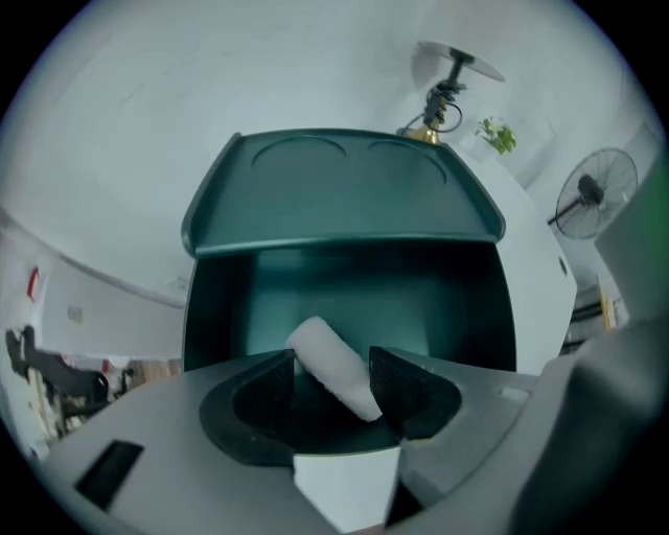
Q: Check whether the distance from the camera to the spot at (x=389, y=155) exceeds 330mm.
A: no
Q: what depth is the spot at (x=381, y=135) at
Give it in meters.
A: approx. 0.152m
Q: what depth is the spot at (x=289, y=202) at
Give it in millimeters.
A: approx. 111mm
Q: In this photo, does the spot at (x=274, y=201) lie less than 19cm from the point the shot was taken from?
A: yes
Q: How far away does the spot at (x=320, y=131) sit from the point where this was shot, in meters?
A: approx. 0.144m
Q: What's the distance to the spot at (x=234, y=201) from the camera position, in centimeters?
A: approx. 10.8cm
